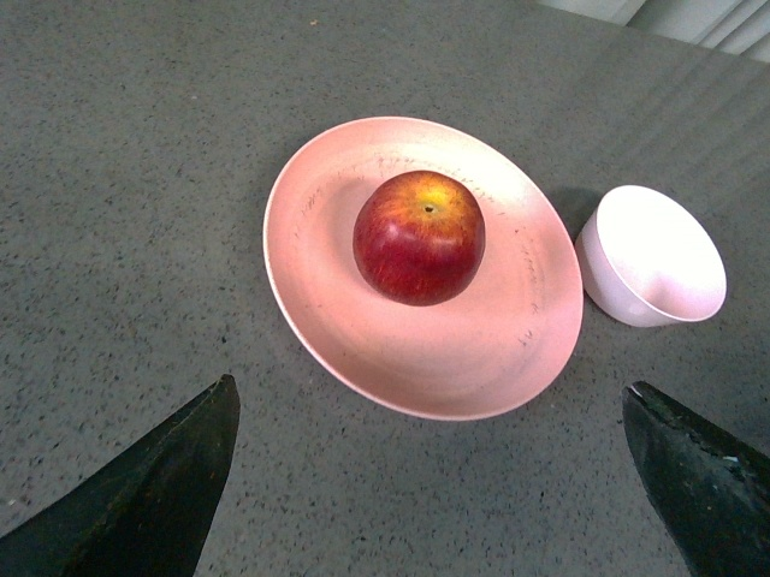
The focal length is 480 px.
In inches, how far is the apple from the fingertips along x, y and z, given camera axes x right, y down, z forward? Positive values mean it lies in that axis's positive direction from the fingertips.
(0.4, -2.2, 6.4)
